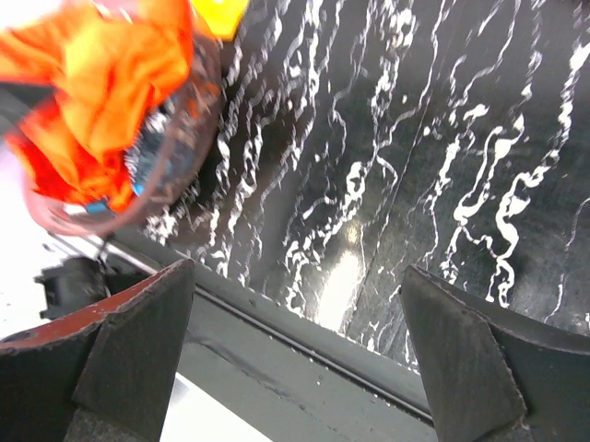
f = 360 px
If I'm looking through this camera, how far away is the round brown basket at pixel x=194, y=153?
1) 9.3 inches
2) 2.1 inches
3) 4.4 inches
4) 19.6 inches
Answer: 4) 19.6 inches
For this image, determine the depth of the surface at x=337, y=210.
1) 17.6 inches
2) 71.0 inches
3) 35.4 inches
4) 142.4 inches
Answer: 1) 17.6 inches
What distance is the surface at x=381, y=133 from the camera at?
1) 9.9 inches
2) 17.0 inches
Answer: 2) 17.0 inches
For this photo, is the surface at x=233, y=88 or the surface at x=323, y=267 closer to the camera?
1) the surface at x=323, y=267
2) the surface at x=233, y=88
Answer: 1) the surface at x=323, y=267
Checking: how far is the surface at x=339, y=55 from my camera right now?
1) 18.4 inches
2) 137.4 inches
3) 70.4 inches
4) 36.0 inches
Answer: 1) 18.4 inches
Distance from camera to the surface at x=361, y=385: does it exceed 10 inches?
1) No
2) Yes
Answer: 2) Yes
